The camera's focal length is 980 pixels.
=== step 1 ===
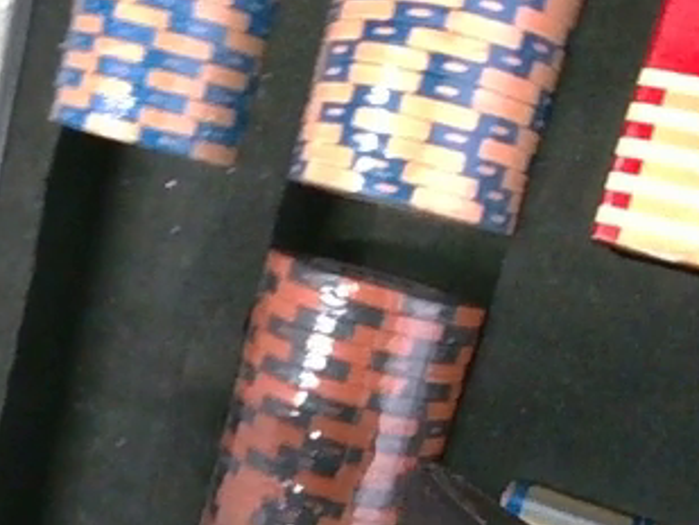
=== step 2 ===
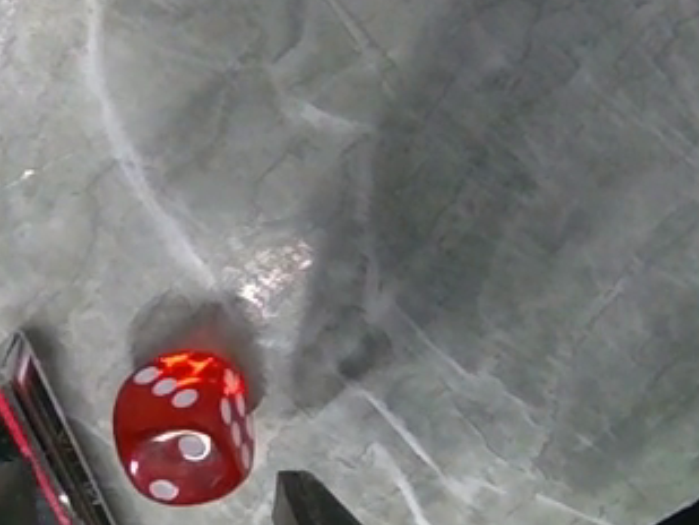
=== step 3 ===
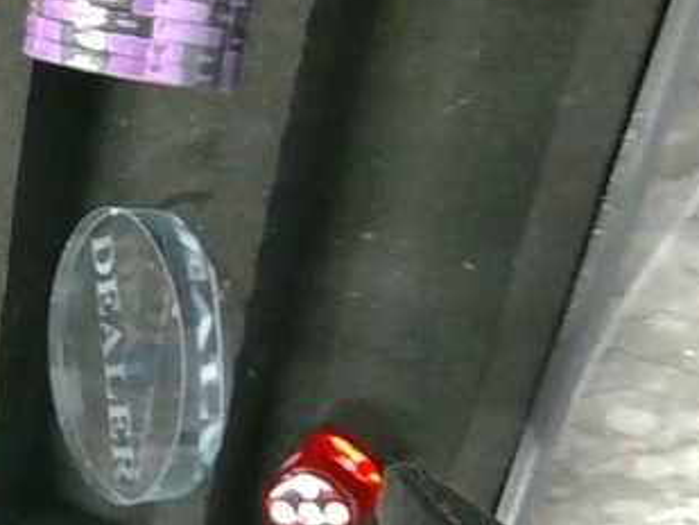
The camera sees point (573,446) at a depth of 22.9 cm.
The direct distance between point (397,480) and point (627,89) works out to 6.7 cm.
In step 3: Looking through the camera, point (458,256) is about 18.8 cm away.
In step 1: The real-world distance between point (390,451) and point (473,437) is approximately 1.7 cm.
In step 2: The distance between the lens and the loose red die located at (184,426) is 14.0 cm.
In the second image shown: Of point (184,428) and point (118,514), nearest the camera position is point (184,428).
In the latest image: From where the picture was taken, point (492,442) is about 17.0 cm away.
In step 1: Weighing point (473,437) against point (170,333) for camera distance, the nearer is point (473,437).
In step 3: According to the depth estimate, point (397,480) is 13.8 cm from the camera.
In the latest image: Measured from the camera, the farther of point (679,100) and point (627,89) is point (679,100).
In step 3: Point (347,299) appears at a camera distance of 19.5 cm.
